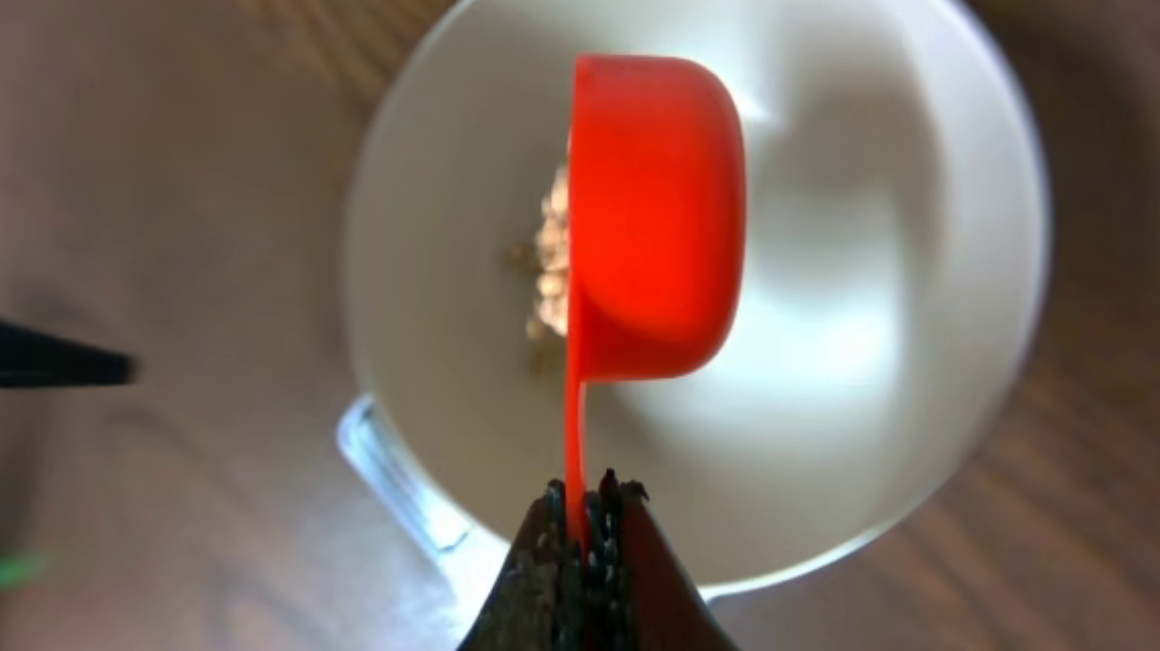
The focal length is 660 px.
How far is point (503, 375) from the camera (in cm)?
21.4
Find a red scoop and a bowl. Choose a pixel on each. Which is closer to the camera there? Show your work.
Red scoop: at (654, 180), depth ≈ 9.8 cm
Bowl: at (790, 446), depth ≈ 18.8 cm
Compare the depths: 9.8 < 18.8
Closer: red scoop
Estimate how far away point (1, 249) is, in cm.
39.8
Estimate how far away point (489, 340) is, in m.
0.218
